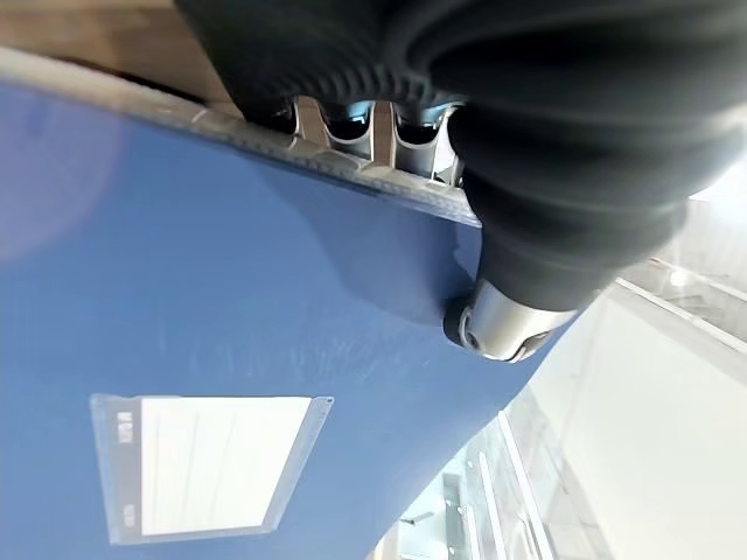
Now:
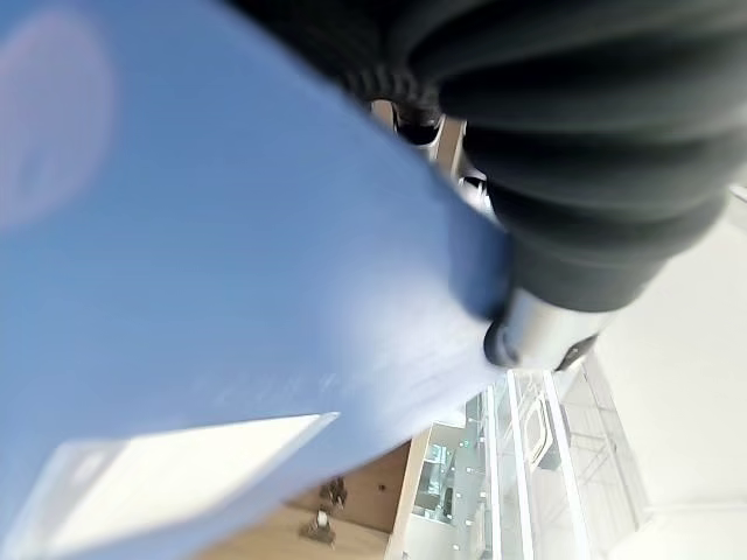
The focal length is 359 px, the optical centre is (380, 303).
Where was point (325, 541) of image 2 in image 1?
out of view
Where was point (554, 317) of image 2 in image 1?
on the gripper
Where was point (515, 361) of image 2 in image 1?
on the gripper
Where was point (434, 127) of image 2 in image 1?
on the gripper
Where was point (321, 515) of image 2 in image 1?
out of view
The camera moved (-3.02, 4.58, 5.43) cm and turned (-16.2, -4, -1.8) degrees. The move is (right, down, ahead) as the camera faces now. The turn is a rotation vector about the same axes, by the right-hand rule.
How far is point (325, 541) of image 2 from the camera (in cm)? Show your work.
Match in image 1: out of view, so can't triangulate
Estimated depth ≈ 58.4 cm
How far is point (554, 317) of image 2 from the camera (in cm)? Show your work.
Match in image 1: it moves with the camera, so can't triangulate
Estimated depth ≈ 8.2 cm
